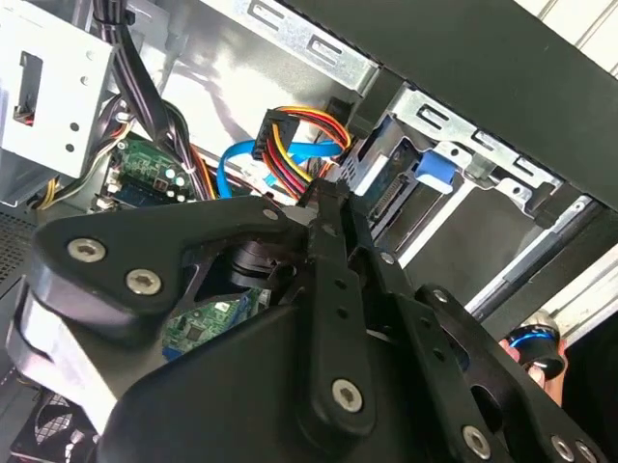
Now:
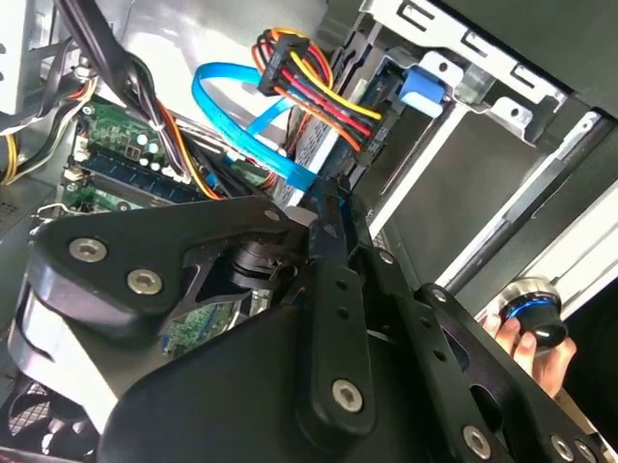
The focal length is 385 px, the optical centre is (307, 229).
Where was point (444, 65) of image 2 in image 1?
[456, 150]
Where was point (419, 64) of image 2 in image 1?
[434, 149]
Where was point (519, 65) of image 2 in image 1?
[520, 157]
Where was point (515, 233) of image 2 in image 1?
[514, 293]
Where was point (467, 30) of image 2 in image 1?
[477, 129]
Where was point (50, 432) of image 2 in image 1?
[71, 442]
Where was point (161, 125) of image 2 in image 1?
[193, 169]
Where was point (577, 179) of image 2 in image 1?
[570, 252]
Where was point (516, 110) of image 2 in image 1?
[517, 188]
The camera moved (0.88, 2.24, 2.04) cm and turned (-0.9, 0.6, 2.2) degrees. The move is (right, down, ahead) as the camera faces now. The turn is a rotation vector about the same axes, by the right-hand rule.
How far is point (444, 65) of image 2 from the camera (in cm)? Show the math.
Match in image 1: (456, 150)
Lens distortion: small
Corrected for the turn = (456, 150) rotated by (0.9, -0.6, -2.2) degrees = (449, 138)
Shift in y = 138 − 65 = 73 px
Pixels from centre = 138 − 229 = -91 px
Depth = (focal length × move down − pixels from centre × move ahead) ÷ shift = (385 × 2.24 − (-91) × 2.04) ÷ 73 = (862.4 − (-185.64)) ÷ 73 = 1048.04 ÷ 73 = 14.4 cm
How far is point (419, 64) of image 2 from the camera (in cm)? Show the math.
Match in image 1: (434, 149)
Lens distortion: small
Corrected for the turn = (434, 149) rotated by (0.9, -0.6, -2.2) degrees = (427, 138)
Shift in y = 138 − 64 = 74 px
Pixels from centre = 138 − 229 = -91 px
Depth = (focal length × move down − pixels from centre × move ahead) ÷ shift = (385 × 2.24 − (-91) × 2.04) ÷ 74 = (862.4 − (-185.64)) ÷ 74 = 1048.04 ÷ 74 = 14.2 cm
